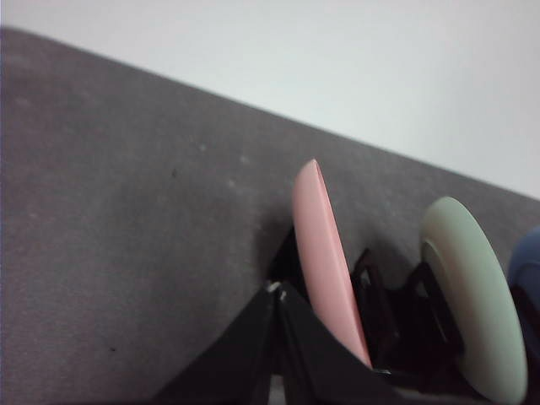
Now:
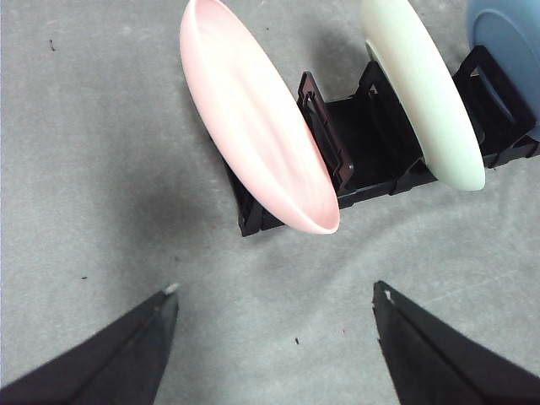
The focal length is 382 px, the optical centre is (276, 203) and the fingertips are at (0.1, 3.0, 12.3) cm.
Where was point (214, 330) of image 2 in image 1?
out of view
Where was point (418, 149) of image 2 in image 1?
[460, 348]
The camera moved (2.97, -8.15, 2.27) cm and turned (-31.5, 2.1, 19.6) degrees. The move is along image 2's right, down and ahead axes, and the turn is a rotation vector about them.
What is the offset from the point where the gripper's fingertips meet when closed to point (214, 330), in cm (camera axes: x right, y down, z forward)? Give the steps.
In image 1: out of view, so can't triangulate
Estimated depth ≈ 31.5 cm
Right of the camera = (x − centre x) × depth / focal length = (214 − 276) × 31.5 / 382 = -5.1 cm
Down from the camera = (y − centre y) × depth / focal length = (330 − 203) × 31.5 / 382 = 10.5 cm
From the fingertips = (right, down, depth) − fingertips = (-5.1, 10.5, 31.5) − (0.1, 3.0, 12.3) = (-5.2, 7.5, 19.2) cm
Would closing now pinch that exact spot? no
